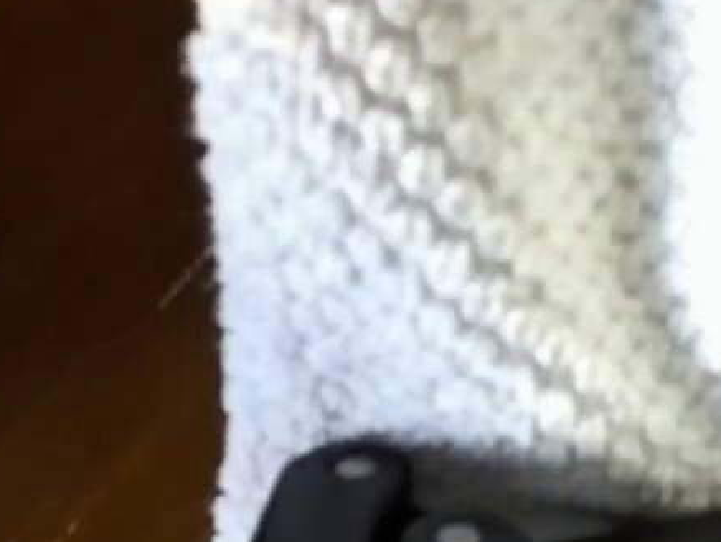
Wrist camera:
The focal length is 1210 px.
Query: For this image, determine the depth of the surface at (58, 483). In inches, please. Tell me briefly.
Result: The camera is 11.3 inches from the surface at (58, 483).
Query: What is the depth value of the surface at (406, 433)? In inches, please. Tell me briefly.
Result: Roughly 5.3 inches from the viewpoint.
Query: Please give distance of the surface at (406, 433) from the surface at (670, 53). In inches, please. Tell me briefly.
Result: My estimate is 2.0 inches.
Query: Distance of the surface at (362, 404) from camera < 7.9 inches? Yes or no?
Result: yes
Query: From this vantage point, how far off is the surface at (677, 494)? In inches, please. Tell me briefly.
Result: Estimated at 5.0 inches.
